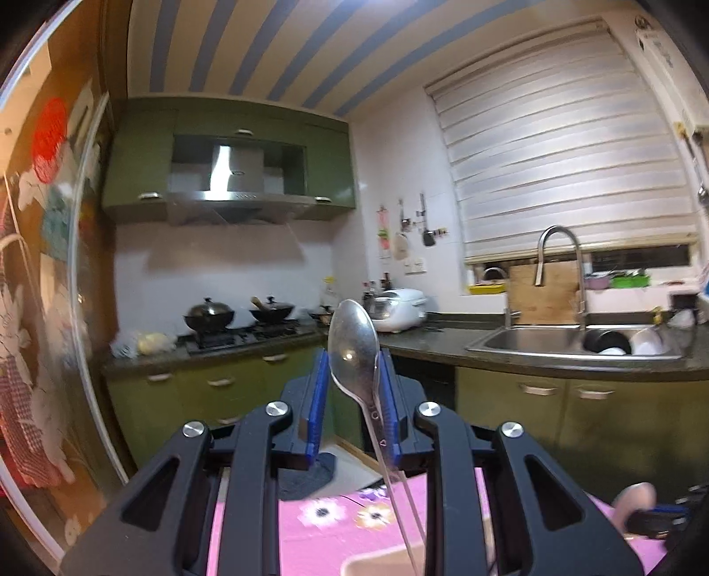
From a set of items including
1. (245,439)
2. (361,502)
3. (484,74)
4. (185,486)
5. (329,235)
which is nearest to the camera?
(185,486)

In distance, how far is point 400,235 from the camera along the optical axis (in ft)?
5.913

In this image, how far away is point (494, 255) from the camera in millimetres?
1344

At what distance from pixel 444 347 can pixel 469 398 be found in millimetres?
240

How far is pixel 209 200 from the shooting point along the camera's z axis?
4.319ft

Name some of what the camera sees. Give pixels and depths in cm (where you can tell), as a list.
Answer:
- sink (570, 340): 73.1 cm
- cream utensil holder (389, 563)
- clear plastic spoon (354, 340)

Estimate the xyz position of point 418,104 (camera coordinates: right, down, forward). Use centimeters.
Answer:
(46.9, -130.2, 153.7)

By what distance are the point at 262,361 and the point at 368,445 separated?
0.757 metres

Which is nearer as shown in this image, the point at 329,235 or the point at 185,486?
the point at 185,486

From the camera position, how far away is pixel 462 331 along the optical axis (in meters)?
1.233

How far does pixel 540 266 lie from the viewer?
0.834m

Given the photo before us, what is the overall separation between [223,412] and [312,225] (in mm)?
1616

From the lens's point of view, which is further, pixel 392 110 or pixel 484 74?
pixel 392 110

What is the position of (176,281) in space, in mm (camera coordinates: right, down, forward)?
(-1184, -65, 1574)

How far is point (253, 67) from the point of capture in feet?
3.813

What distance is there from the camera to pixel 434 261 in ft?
5.274

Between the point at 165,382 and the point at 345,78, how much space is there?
209.9 centimetres

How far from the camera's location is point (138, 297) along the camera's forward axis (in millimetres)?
1403
